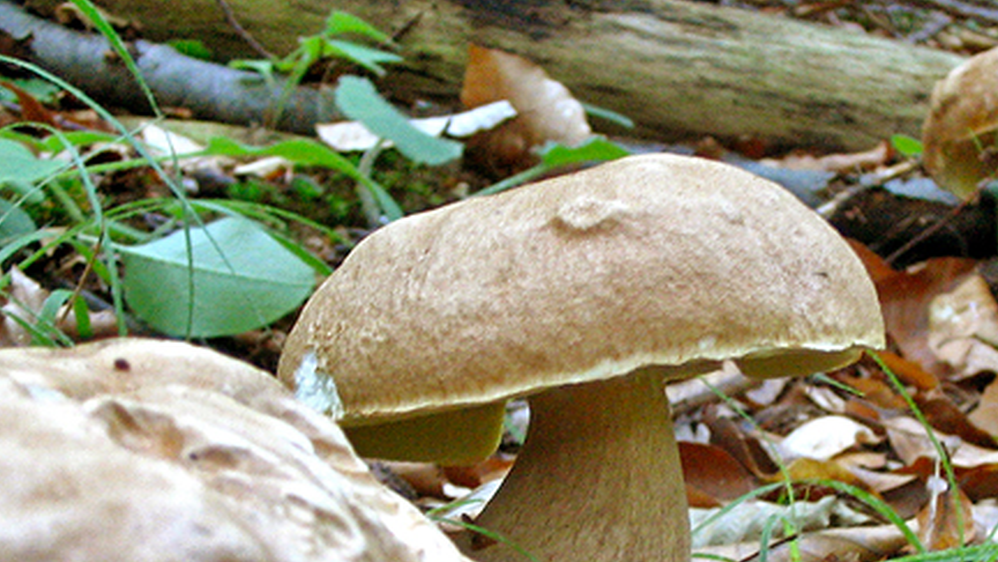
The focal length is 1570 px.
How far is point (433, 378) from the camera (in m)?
0.283
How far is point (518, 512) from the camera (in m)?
0.353
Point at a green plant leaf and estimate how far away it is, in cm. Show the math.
Pixel: (213, 278)
Edge pixels: (123, 285), (317, 274)
Span in the image = √((317 - 123)² + (285 - 274)²) = 194 px
Physical span ≈ 5.0 cm
Depth = focal length · physical span / span in the image = 1570 · 5.0 / 194 = 40.5 cm
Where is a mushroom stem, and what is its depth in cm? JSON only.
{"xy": [599, 523], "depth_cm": 34.7}
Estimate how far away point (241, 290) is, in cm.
40.1
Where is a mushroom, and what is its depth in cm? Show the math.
Pixel: (581, 364)
Edge pixels: (363, 452), (848, 253)
Span in the image = √((848 - 363)² + (452 - 253)²) = 524 px
Physical span ≈ 9.9 cm
Depth = focal length · physical span / span in the image = 1570 · 9.9 / 524 = 29.7 cm
